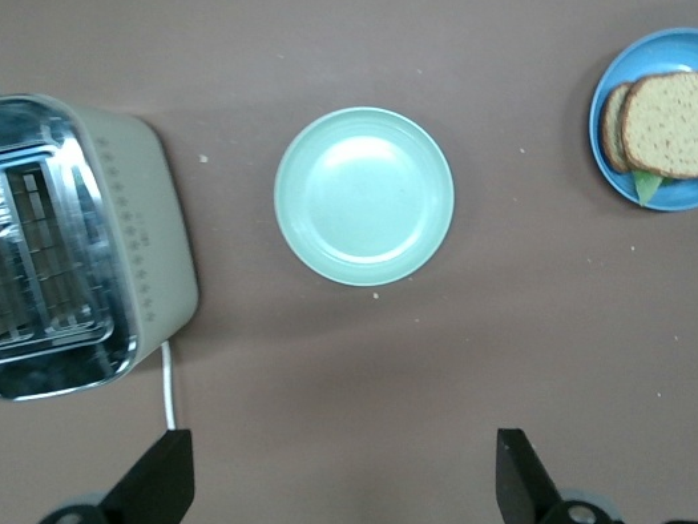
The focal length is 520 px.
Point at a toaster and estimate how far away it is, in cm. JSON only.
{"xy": [72, 271], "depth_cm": 43.2}
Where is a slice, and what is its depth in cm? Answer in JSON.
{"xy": [692, 125], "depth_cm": 53.7}
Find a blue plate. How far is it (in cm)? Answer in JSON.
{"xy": [674, 49], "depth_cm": 57.6}
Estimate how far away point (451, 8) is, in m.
0.570
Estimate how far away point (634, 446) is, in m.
0.650
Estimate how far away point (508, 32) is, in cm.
57.5
